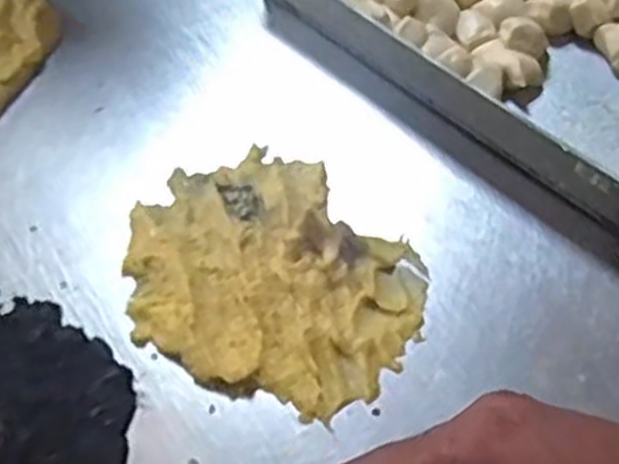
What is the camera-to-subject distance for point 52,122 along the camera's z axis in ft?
2.29

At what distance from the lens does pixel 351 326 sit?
56.3 centimetres

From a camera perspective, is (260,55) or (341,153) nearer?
(341,153)

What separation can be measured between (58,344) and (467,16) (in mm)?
396

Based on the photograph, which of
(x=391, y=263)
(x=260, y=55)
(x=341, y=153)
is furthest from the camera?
(x=260, y=55)

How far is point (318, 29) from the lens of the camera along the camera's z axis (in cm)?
73.4

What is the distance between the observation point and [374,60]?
27.07 inches

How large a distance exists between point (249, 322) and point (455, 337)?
0.430ft

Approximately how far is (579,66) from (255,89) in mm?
274

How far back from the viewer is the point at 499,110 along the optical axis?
608 mm

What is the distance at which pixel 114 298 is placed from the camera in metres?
0.60

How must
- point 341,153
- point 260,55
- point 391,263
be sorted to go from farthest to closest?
point 260,55 > point 341,153 > point 391,263

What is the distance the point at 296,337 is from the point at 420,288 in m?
0.09

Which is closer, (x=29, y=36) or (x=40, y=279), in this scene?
(x=40, y=279)

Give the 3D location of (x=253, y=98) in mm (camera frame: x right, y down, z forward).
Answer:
(-42, -107, 698)

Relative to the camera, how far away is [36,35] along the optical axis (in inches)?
29.31

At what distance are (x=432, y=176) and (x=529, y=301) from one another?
133mm

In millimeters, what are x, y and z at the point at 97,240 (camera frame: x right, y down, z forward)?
(-140, 3, 635)

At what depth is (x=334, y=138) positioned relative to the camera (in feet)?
2.20

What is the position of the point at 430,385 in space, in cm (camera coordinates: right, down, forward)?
(7.7, 9.5, 54.1)

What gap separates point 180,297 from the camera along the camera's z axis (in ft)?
1.92

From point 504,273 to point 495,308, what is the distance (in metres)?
0.03
